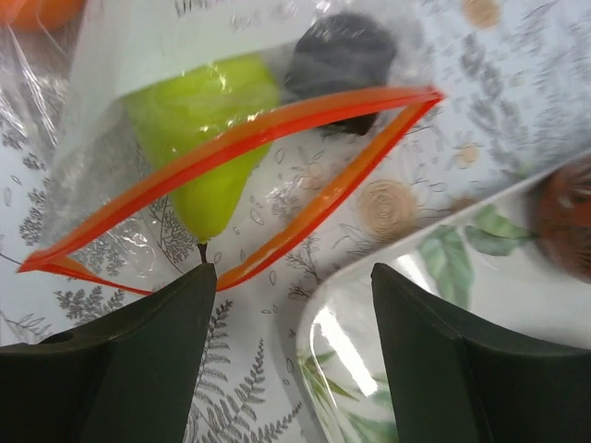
Prompt: Determine if the end effector, advanced 30 mm along its pointing direction, would still be short of the green pear located at (199,120).
[A] No
[B] Yes
Response: B

Prompt: Check: the dark plum located at (342,55) lies to the left of the end effector?
[A] No
[B] Yes
Response: A

Prompt: Which way to the green pear located at (199,120) from the tool tip, left or right?
[A] right
[B] left
Response: B

Prompt: How far ahead of your fingertips is the dark plum located at (342,55), counting only the way the gripper faces?
[A] 147 mm
[B] 27 mm
[C] 47 mm
[D] 83 mm
Response: A

